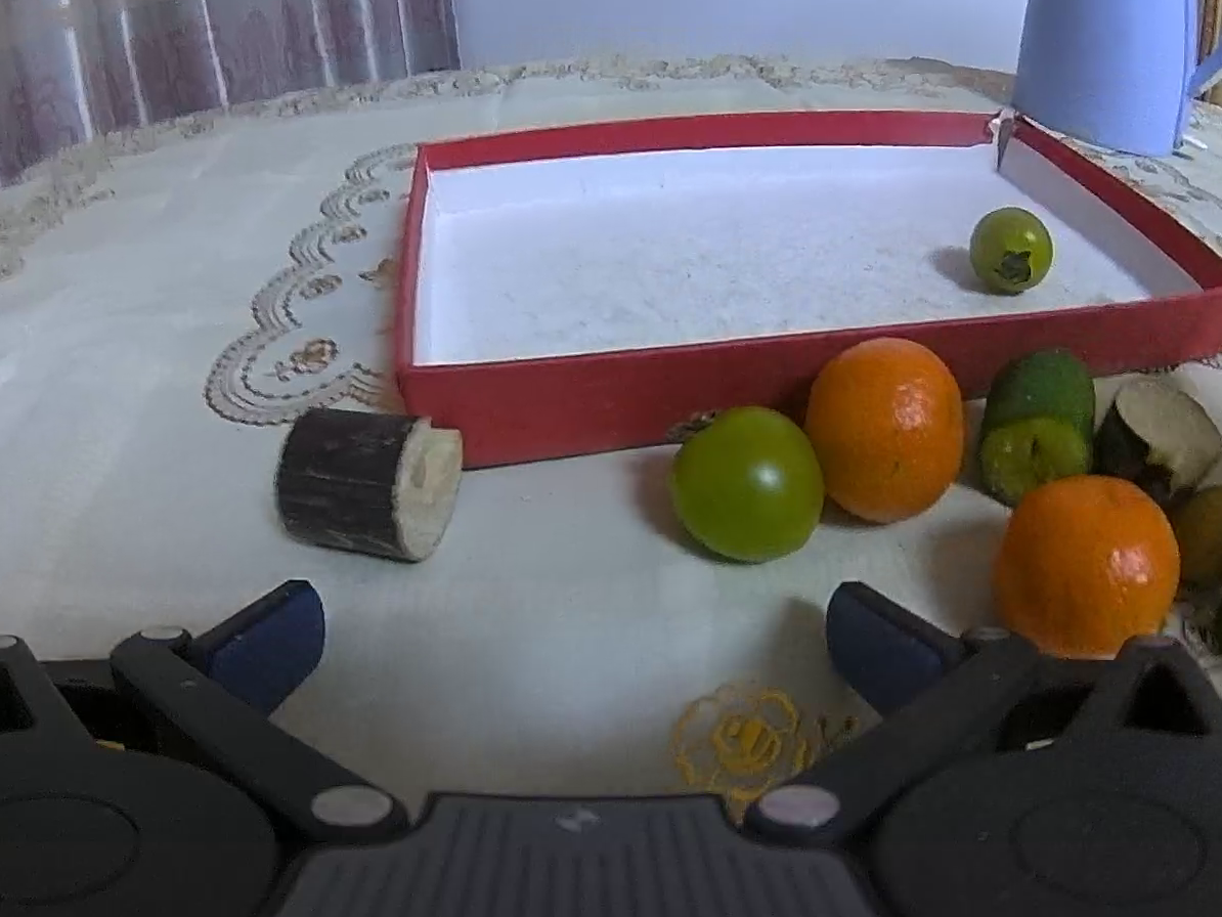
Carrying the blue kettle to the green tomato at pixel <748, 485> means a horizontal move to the left in the frame.
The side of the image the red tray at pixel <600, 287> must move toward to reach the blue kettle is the right.
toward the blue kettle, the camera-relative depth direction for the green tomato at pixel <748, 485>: farther
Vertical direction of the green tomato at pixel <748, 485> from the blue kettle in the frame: down
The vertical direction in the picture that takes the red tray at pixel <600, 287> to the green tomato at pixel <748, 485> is down.
